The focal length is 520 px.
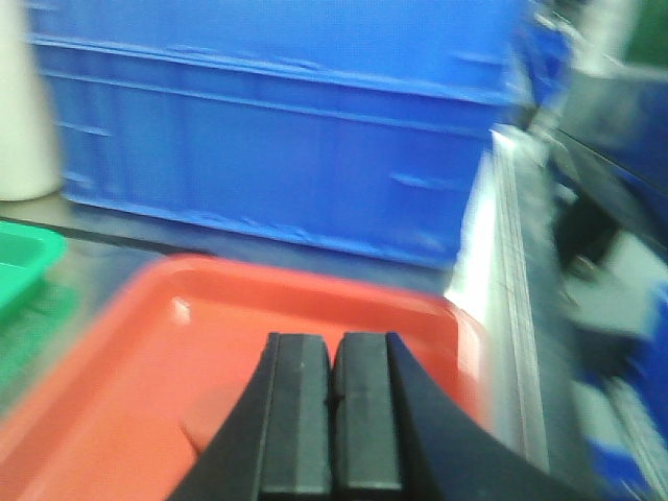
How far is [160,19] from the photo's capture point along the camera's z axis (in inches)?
16.51

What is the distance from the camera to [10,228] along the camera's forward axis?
0.44m

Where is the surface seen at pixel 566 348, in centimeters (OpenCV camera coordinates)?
(16.7, 8.2, 37.2)

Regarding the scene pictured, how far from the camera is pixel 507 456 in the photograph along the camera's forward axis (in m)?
0.07

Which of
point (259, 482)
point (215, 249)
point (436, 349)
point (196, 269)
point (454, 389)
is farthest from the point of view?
point (215, 249)

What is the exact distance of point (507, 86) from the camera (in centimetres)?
39.3

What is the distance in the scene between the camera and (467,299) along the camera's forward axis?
0.44 m

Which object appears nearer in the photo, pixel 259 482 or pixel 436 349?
pixel 259 482

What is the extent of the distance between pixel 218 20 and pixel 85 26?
0.12m

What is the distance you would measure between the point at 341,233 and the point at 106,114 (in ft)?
0.79

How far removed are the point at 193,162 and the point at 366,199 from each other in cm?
16.5

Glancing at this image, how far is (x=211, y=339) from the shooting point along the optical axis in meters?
0.38

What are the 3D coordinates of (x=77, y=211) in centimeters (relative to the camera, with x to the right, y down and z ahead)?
(-26.0, -2.3, 52.8)

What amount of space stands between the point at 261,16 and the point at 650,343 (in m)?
0.71

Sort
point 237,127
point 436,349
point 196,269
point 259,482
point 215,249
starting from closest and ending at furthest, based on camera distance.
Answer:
point 259,482, point 436,349, point 196,269, point 237,127, point 215,249

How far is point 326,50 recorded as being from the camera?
1.319 feet

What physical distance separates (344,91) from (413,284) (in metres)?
0.17

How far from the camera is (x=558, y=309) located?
41.0 cm

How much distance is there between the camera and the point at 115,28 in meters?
0.43

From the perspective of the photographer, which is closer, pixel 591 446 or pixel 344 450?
pixel 344 450

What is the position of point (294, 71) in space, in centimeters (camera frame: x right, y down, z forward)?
(-3.0, -12.9, 40.9)

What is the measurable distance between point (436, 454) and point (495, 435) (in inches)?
11.14

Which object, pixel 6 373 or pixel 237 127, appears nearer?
pixel 6 373
